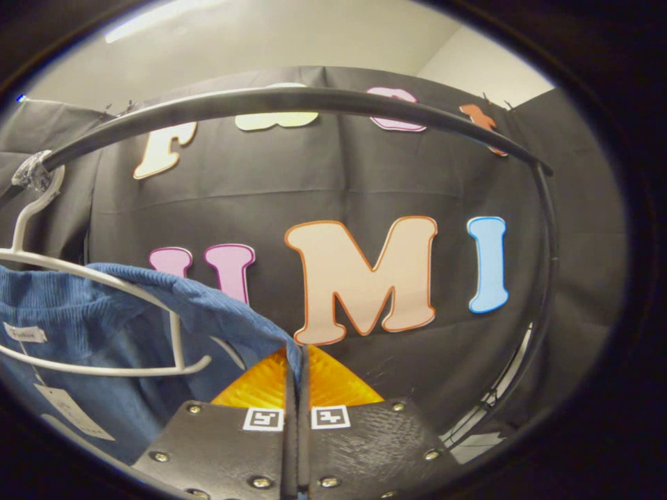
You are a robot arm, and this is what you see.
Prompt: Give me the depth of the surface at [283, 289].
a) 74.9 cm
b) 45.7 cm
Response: b)

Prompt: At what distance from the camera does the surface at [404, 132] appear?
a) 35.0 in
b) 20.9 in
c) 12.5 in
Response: b)

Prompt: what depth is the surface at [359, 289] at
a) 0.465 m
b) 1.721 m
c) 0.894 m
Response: a)

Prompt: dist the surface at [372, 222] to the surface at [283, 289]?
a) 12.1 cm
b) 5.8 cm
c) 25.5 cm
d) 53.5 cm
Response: c)

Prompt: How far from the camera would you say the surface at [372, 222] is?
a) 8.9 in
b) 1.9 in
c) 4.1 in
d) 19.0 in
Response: d)

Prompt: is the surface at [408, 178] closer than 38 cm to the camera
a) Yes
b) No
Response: b)

